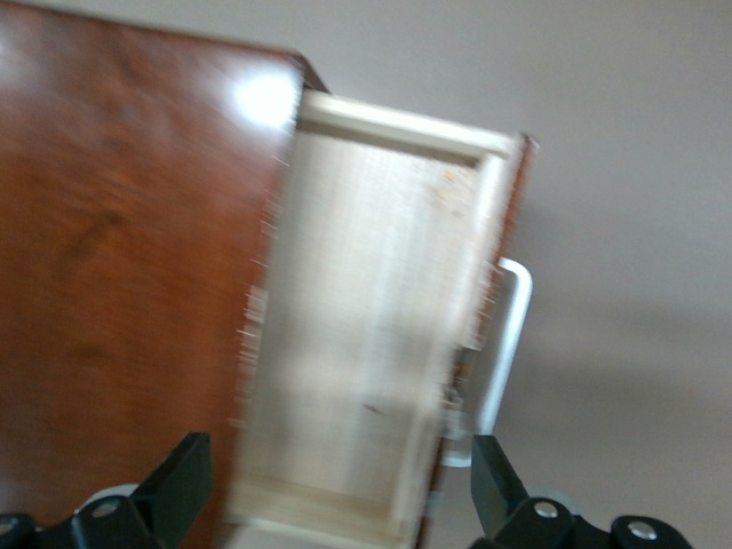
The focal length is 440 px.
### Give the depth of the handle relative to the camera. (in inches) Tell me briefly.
Maybe 13.2 inches.

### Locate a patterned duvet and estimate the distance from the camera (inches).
I can't answer that: there isn't a patterned duvet in the photo.

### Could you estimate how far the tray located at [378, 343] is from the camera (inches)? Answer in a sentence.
It's about 14.4 inches away.

